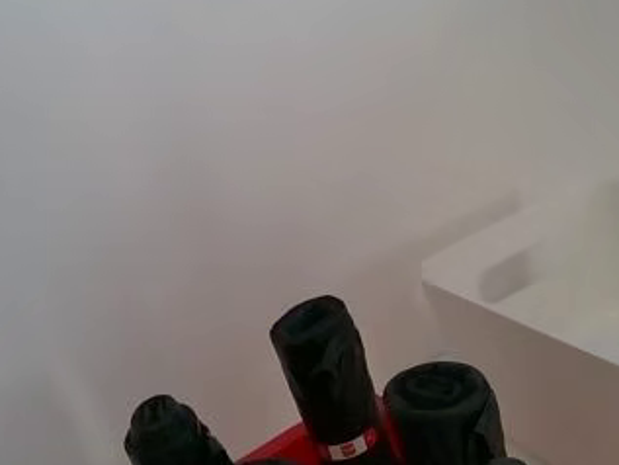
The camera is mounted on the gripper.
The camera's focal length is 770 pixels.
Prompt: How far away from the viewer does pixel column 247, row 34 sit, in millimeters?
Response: 522 millimeters

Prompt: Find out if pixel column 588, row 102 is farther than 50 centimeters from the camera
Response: yep

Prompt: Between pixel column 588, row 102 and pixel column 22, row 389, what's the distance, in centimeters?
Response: 51.8 centimeters

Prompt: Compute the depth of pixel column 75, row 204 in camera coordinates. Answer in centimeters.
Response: 48.6 centimeters

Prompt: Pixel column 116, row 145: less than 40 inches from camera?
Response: yep

